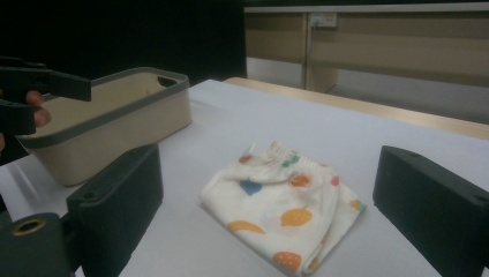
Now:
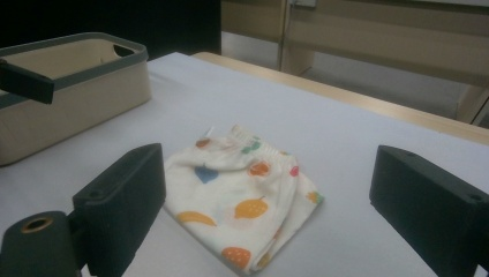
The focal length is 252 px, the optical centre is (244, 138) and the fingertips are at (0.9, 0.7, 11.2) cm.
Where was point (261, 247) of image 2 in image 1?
[310, 251]
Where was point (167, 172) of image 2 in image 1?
[215, 186]
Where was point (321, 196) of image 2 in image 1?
[363, 204]
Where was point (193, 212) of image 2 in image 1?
[242, 222]
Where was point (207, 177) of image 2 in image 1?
[251, 189]
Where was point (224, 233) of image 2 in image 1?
[273, 240]
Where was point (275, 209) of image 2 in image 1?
[319, 217]
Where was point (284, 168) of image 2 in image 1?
[324, 179]
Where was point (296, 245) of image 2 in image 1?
[344, 250]
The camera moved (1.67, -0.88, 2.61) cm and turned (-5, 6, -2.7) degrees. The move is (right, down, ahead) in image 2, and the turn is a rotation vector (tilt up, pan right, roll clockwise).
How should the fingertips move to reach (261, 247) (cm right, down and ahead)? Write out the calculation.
Match in image 1: (310, 251)
Lens distortion: small
Without the rotation = (310, 251) rotated by (5, -6, 2.7) degrees = (276, 226)
Shift in y = 226 − 247 = -21 px
Pixels from centre = 226 − 138 = 88 px
Depth = (focal length × move down − pixels from centre × move ahead) ÷ shift = (252 × (-0.88) − 88 × 2.61) ÷ (-21) = (-221.76 − 229.68) ÷ (-21) = -451.44 ÷ (-21) = 21.5 cm
Right of the camera = (x − centre x) × depth ÷ focal length = (261 − 244) × 21.5 ÷ 252 = 1.5 cm
Down from the camera = (y − centre y) × depth ÷ focal length = (247 − 138) × 21.5 ÷ 252 = 9.3 cm
From the fingertips = (right, down, depth) − fingertips = (1.5, 9.3, 21.5) − (0.9, 0.7, 11.2) = (0.6, 8.6, 10.3) cm
Between the fingers? no
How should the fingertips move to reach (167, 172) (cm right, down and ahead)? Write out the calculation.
Match in image 1: (215, 186)
Lens distortion: small
Without the rotation = (215, 186) rotated by (5, -6, 2.7) degrees = (187, 162)
Shift in x = 187 − 167 = 20 px
Pixels from centre = 187 − 244 = -57 px
Depth = (focal length × move right − pixels from centre × move ahead) ÷ shift = (252 × 1.67 − (-57) × 2.61) ÷ 20 = (420.84 − (-148.77)) ÷ 20 = 569.61 ÷ 20 = 28.5 cm
Right of the camera = (x − centre x) × depth ÷ focal length = (167 − 244) × 28.5 ÷ 252 = -8.7 cm
Down from the camera = (y − centre y) × depth ÷ focal length = (172 − 138) × 28.5 ÷ 252 = 3.8 cm
From the fingertips = (right, down, depth) − fingertips = (-8.7, 3.8, 28.5) − (0.9, 0.7, 11.2) = (-9.6, 3.1, 17.3) cm
Between the fingers? no
